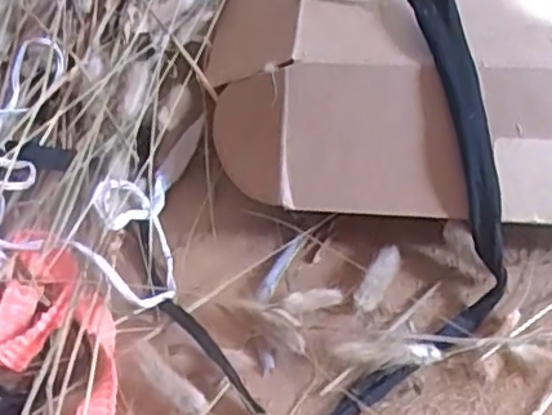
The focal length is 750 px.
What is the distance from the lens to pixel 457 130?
0.40 m

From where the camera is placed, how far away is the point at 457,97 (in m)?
0.40

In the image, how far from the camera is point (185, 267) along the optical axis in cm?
44.1

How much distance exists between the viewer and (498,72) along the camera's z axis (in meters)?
0.40

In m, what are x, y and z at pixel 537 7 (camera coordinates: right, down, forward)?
(0.148, -0.114, 0.425)

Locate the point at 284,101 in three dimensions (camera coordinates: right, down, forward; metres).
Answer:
(0.005, -0.060, 0.416)

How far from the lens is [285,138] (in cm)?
41.0

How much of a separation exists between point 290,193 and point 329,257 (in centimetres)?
5.1

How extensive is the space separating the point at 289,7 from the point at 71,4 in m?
0.15

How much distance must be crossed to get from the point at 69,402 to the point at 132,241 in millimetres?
106

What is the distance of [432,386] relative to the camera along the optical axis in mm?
381

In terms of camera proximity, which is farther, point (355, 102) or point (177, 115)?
point (177, 115)

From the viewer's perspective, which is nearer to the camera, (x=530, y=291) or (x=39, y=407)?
(x=39, y=407)

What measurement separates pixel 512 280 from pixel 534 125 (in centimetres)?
8.6

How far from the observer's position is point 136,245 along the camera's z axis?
0.45 m

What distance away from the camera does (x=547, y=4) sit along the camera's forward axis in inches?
16.80

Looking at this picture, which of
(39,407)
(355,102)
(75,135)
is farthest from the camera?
(75,135)

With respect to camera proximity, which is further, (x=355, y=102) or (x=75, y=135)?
(x=75, y=135)

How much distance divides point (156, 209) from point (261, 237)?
66mm

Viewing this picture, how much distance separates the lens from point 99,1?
48.9 centimetres

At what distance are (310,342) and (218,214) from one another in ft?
0.35

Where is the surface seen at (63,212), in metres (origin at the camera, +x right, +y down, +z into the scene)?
(-0.120, 0.003, 0.415)

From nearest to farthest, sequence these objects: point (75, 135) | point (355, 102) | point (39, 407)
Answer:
1. point (39, 407)
2. point (355, 102)
3. point (75, 135)
